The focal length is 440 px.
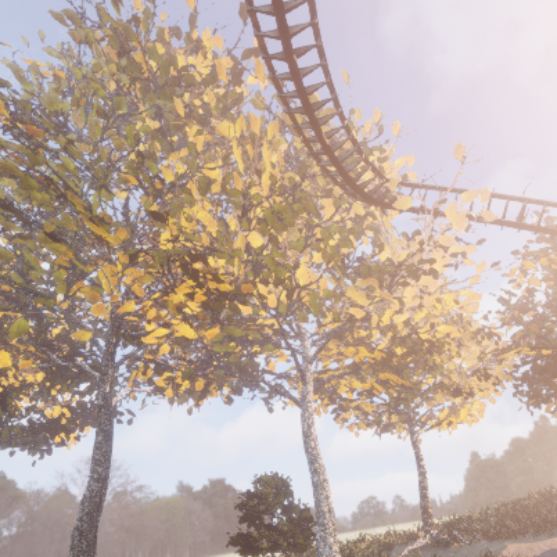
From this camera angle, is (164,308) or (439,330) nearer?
(164,308)

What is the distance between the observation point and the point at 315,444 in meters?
26.2

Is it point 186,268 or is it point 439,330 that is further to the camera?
point 439,330

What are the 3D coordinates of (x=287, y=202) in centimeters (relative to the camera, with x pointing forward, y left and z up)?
(2847, -65, 454)

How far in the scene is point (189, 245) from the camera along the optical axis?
28.5 m

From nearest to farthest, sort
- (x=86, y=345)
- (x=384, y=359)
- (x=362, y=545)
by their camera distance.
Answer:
(x=384, y=359)
(x=362, y=545)
(x=86, y=345)

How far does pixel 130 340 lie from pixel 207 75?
20561mm

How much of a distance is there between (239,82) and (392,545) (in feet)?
121

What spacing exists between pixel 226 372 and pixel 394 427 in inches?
734

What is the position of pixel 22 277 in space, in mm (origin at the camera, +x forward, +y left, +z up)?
(26940, 14806, -145)

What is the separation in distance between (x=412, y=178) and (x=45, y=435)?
3617 centimetres

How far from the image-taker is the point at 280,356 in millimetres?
39897

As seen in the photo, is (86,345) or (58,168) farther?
(86,345)

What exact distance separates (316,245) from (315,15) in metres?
11.0

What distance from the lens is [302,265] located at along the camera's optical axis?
89.1 feet

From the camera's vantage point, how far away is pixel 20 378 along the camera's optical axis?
36.2 metres

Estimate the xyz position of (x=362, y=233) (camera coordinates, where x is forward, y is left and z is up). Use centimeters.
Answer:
(3241, -615, 309)

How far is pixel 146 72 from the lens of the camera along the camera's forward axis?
1302 inches

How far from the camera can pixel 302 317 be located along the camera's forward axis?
2544 centimetres

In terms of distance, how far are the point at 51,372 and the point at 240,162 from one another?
873 inches

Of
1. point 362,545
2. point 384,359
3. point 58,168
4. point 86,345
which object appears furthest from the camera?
point 86,345

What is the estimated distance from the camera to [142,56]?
32116 millimetres

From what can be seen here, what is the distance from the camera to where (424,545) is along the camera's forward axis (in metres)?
28.1
